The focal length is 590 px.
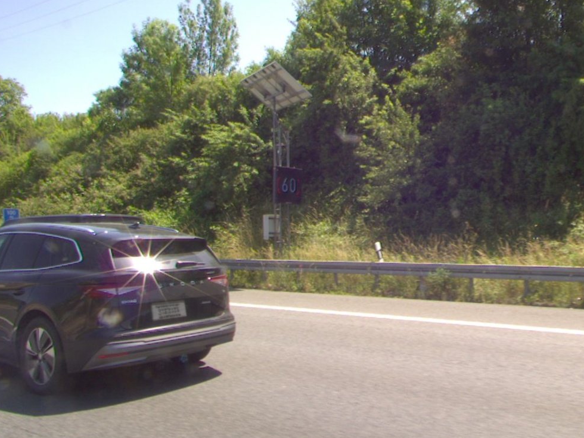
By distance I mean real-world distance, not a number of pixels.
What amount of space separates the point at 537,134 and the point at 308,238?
831cm

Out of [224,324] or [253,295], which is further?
[253,295]

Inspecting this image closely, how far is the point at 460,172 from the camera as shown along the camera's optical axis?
60.1 feet

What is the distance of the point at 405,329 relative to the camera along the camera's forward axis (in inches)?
353

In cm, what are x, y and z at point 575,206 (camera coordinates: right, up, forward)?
(834, 38, 1611)

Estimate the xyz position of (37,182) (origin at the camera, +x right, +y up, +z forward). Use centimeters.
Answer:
(-1473, 206, 3830)

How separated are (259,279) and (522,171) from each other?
28.2ft

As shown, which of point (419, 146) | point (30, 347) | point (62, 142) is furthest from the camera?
point (62, 142)

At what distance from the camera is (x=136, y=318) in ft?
18.8

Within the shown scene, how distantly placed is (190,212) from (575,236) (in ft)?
49.7

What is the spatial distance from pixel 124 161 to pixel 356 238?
16.7 m

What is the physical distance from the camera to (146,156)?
30249mm

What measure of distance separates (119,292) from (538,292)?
31.3 feet

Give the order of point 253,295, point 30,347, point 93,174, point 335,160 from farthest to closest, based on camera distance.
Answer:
1. point 93,174
2. point 335,160
3. point 253,295
4. point 30,347

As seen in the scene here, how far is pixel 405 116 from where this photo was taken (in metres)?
18.7

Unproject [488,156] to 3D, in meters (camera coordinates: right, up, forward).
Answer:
(6.12, 1.89, 17.52)

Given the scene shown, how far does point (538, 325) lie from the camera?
29.9ft

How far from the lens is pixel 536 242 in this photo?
15.1 m

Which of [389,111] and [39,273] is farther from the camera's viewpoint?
[389,111]

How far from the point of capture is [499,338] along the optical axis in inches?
318

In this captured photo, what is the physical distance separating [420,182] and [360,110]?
5.78 meters

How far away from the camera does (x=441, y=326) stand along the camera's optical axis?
9.12 metres
